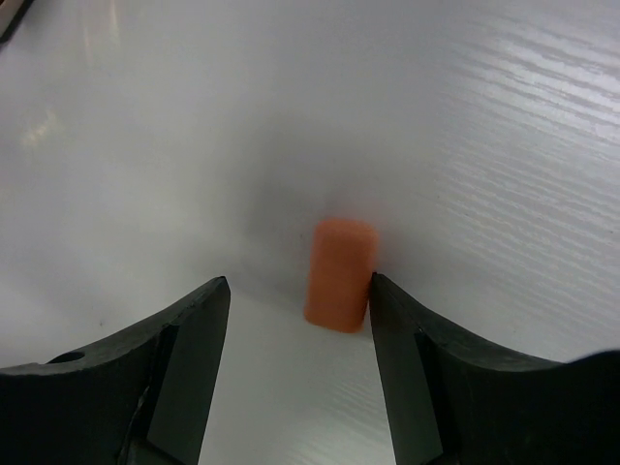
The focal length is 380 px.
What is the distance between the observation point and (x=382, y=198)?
0.143 metres

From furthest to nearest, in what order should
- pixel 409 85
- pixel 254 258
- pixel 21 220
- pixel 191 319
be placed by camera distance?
pixel 21 220, pixel 254 258, pixel 409 85, pixel 191 319

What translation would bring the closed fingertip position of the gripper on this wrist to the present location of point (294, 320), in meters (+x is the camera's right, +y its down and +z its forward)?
(-0.002, 0.017, 0.015)

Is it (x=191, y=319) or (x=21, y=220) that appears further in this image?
(x=21, y=220)

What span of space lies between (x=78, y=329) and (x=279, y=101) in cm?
16.1

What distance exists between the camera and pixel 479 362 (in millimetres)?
64

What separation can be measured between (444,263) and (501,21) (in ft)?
0.270

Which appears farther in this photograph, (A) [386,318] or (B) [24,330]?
(B) [24,330]

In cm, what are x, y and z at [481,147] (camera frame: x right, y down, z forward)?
(5.8, -3.0, 13.0)

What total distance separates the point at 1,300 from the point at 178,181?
0.141 metres

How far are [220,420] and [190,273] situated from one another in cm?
7.6

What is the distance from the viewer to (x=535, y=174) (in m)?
0.127

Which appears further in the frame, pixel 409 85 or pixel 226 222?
pixel 226 222

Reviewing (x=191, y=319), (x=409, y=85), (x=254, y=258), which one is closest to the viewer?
(x=191, y=319)

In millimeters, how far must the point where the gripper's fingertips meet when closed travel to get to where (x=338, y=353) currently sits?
37

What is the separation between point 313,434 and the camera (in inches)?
6.87

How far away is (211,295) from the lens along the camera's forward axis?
123 mm

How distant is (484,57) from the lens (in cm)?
12.4

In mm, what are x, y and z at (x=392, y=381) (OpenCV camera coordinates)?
(23, 41, 108)

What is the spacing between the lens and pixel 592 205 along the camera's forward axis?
12.4cm

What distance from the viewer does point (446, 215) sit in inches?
5.43

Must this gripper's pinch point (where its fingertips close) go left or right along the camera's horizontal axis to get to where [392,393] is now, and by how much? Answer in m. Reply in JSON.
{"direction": "right", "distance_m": 0.028}

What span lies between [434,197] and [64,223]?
0.575ft

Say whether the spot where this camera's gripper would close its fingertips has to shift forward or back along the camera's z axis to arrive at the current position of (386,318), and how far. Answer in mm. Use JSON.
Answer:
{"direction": "back", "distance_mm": 31}

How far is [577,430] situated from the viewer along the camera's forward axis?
38mm

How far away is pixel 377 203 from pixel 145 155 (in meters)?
0.103

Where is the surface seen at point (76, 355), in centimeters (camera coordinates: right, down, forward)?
(-4.8, 2.4, 7.7)
